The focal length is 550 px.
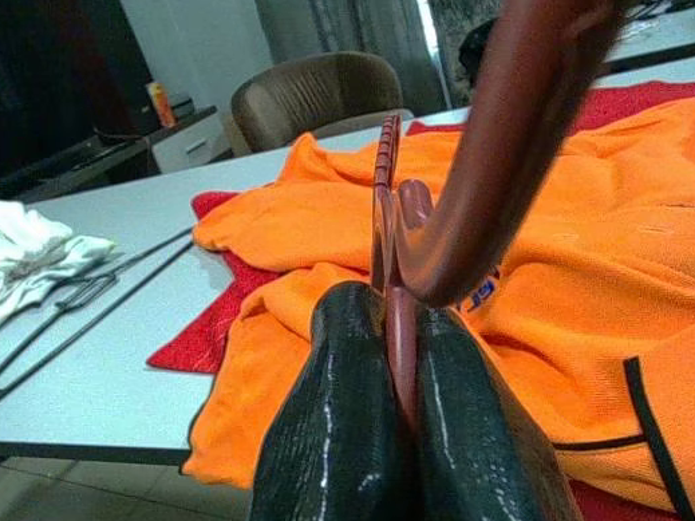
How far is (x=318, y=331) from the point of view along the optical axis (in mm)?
79

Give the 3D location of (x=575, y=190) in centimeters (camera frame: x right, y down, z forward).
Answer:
(13.8, -4.2, 33.0)

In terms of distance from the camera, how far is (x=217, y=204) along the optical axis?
0.68 metres

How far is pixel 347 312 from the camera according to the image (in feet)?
0.26

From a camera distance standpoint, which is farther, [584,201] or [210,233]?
[210,233]

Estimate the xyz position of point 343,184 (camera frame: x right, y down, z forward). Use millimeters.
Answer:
(-4, -76, 540)

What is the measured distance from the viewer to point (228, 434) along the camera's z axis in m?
0.30

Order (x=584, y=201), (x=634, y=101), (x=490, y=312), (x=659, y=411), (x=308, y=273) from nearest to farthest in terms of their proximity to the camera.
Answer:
(x=659, y=411), (x=490, y=312), (x=584, y=201), (x=308, y=273), (x=634, y=101)

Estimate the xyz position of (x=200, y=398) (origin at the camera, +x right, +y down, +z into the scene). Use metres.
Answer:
(-0.102, 0.095, 0.375)

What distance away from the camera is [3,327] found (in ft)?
1.97

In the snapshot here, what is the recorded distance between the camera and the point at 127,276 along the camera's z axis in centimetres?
63.1

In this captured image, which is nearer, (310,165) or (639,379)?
(639,379)

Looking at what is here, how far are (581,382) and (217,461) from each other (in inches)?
7.50

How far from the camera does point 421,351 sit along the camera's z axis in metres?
0.07

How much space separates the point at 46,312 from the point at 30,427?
23.3cm

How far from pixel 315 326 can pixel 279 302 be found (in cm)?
26.5

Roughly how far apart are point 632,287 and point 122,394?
35.3 cm

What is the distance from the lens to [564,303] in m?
0.24

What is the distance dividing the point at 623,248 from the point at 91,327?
48.2cm

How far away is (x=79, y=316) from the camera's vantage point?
0.56 meters

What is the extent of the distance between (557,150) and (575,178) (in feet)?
1.08

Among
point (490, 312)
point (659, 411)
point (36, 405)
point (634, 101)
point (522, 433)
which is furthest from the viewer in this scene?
point (634, 101)
